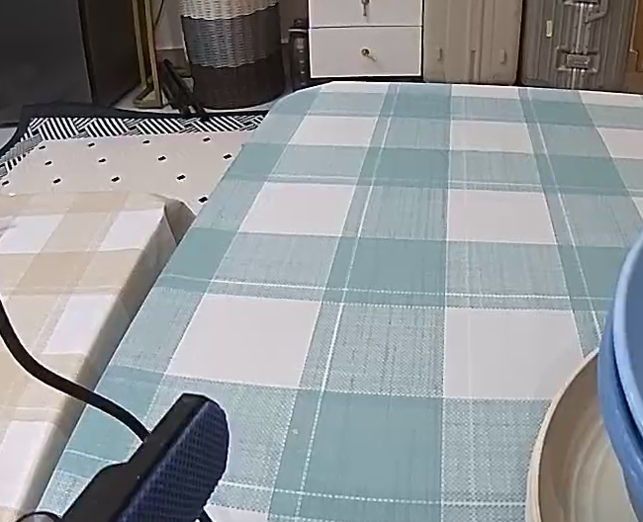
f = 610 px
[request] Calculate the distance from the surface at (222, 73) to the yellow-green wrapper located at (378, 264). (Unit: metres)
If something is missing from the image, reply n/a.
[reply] n/a
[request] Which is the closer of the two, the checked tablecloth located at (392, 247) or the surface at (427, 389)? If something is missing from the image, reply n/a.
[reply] The surface at (427, 389).
